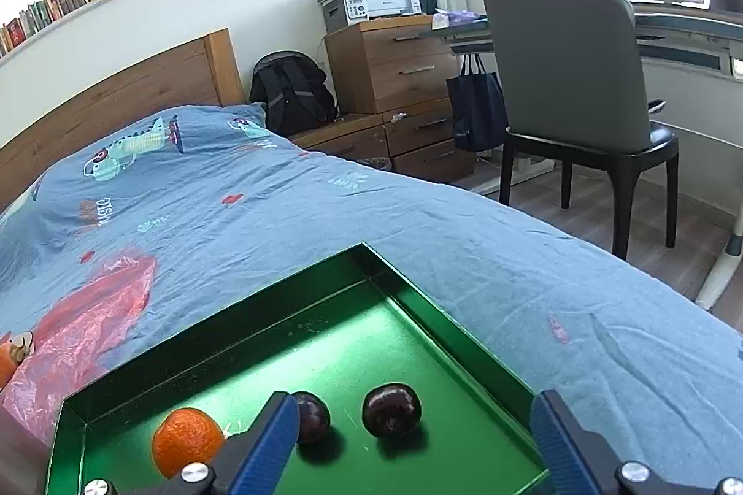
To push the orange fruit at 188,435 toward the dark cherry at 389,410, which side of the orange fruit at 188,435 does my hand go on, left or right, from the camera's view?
left
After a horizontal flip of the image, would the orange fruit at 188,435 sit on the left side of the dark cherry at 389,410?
no
